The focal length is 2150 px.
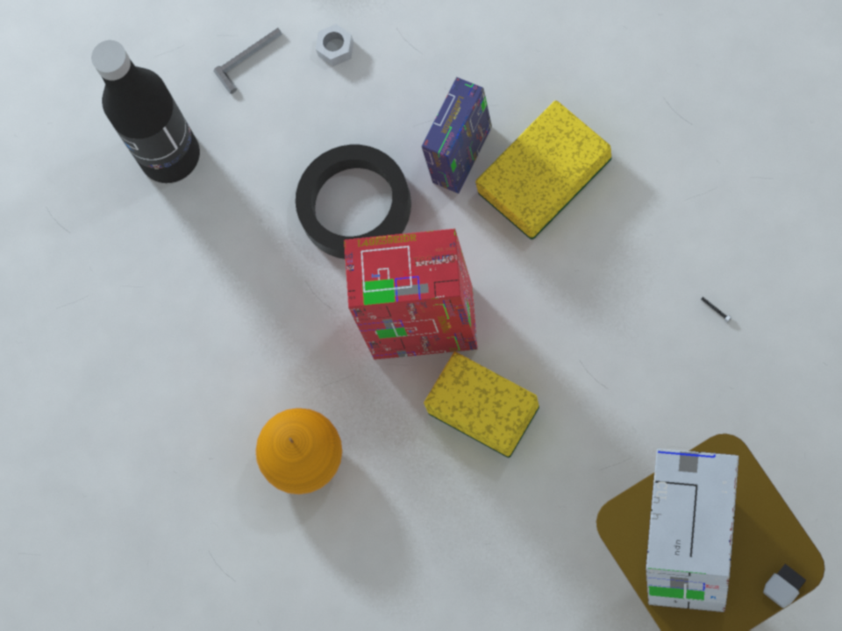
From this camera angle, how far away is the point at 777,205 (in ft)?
6.474

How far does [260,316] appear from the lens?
1.999 m

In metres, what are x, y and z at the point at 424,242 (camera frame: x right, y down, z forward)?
(0.003, -0.062, 1.828)

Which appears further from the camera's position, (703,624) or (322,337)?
(322,337)

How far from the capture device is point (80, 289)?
6.650 feet

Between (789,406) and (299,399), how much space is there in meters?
0.443

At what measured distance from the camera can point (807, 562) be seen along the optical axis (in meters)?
1.754

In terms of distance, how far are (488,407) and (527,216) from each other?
0.184 metres

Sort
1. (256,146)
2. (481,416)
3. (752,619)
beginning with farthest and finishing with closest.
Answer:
(256,146) > (481,416) > (752,619)

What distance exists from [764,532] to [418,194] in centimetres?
47.8

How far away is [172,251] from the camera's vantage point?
6.652 feet

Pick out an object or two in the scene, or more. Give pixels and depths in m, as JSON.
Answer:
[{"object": "plug", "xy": [784, 586], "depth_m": 1.739}, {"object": "hex key", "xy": [241, 58], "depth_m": 2.070}]

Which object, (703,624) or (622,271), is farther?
(622,271)

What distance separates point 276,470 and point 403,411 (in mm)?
138

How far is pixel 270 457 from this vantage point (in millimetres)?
1890

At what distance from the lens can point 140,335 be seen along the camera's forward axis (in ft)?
6.584

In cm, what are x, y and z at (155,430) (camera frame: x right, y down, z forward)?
(-24.4, 10.6, 197.8)

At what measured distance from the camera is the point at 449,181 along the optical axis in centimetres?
198.9
